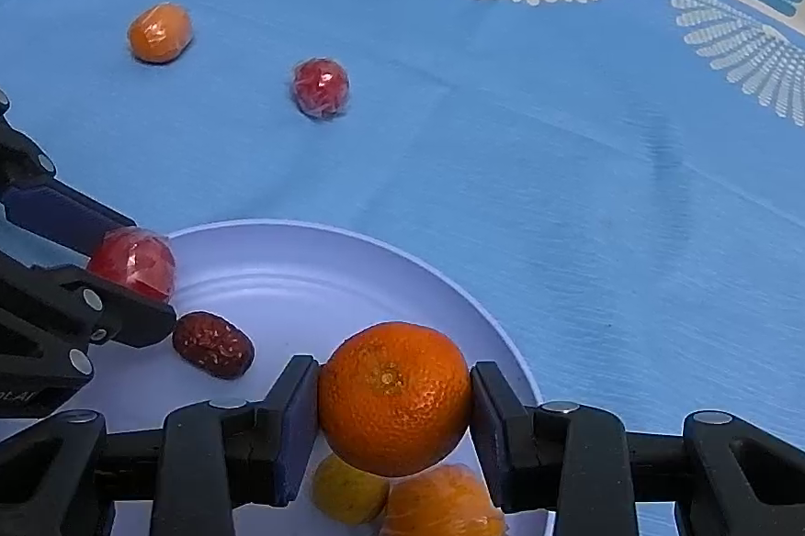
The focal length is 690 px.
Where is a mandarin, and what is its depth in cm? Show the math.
Position in the image: (393, 387)
Opposite edges: (394, 322), (394, 476)
Size in pixels = 476 - 322 = 154 px
True size ≈ 3.2 cm
Distance = focal length · true size / size in pixels = 690 · 3.2 / 154 = 14.3 cm
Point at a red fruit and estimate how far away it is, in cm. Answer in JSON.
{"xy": [138, 259], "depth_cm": 21.3}
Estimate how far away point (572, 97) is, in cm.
42.5
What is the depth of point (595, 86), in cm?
43.5
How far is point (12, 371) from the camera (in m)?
0.126
